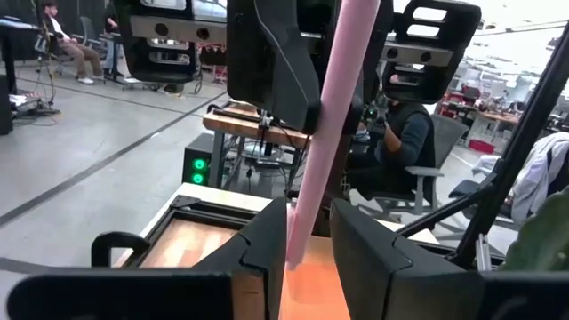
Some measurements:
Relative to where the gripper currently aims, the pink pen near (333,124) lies one centimetre right and three centimetres up.
